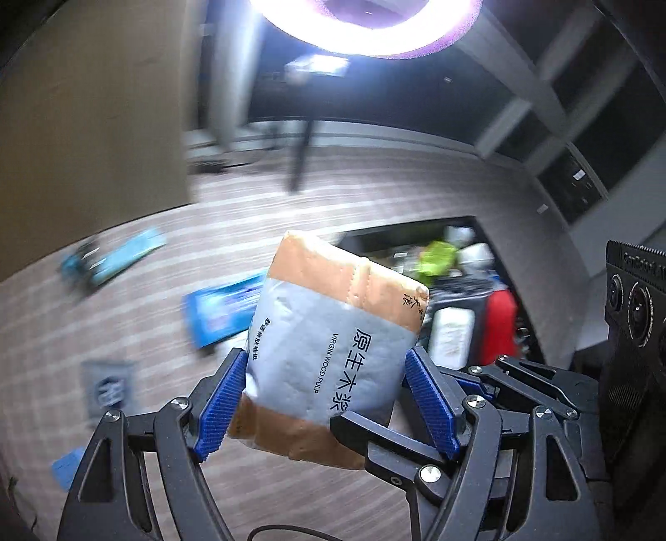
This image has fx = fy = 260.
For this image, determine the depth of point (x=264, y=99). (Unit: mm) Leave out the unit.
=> 365
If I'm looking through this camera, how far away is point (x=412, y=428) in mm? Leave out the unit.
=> 264
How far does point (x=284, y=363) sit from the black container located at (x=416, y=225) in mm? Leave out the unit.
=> 322
